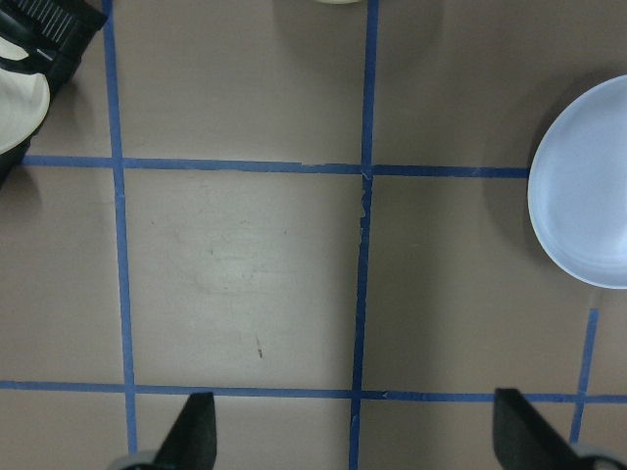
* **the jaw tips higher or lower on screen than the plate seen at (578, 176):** Lower
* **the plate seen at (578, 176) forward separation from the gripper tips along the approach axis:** 29 centimeters
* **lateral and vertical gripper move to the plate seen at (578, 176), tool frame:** Right 24 centimeters, then up 8 centimeters
